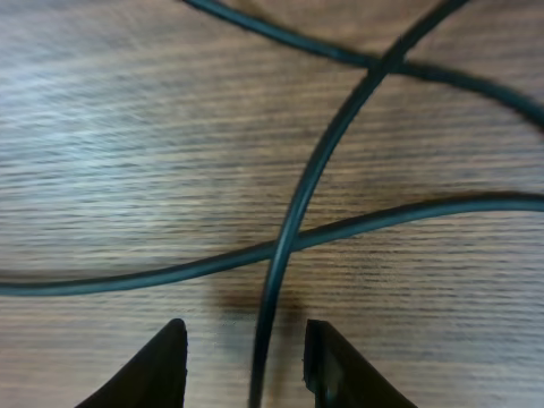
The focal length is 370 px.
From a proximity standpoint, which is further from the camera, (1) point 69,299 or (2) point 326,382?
(1) point 69,299

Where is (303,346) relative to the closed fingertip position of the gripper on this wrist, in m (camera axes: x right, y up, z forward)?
(0.014, -0.006, 0.012)

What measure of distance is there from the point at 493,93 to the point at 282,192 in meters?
0.056

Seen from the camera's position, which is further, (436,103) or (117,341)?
(117,341)

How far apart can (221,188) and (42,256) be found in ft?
0.205

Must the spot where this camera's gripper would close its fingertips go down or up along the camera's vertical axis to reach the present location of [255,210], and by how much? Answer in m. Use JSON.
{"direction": "up", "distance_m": 0.033}

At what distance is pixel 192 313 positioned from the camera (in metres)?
0.109

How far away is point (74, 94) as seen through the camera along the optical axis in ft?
0.332

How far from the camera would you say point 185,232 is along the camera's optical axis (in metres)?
0.105

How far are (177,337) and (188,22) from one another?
79 mm

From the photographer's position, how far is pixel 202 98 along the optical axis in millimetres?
98

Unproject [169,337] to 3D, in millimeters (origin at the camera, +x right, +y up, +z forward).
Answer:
(-22, -29, 78)

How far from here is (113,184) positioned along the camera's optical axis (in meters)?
0.104

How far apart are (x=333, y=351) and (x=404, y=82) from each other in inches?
2.57

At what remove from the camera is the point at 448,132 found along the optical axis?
93 millimetres

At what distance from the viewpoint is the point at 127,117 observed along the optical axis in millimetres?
101

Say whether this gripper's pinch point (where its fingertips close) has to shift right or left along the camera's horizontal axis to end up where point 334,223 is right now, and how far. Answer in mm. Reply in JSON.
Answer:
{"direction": "right", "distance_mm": 22}

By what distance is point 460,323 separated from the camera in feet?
0.329

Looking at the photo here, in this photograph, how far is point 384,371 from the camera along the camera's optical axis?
4.13 inches

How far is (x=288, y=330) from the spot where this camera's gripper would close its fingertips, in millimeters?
15

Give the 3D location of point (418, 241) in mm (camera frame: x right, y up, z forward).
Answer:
(38, -10, 98)

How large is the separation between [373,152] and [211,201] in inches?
1.77

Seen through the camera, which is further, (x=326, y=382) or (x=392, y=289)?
(x=392, y=289)

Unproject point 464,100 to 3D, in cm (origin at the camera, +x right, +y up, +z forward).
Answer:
(4.6, 2.5, 9.1)

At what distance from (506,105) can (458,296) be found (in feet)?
0.161
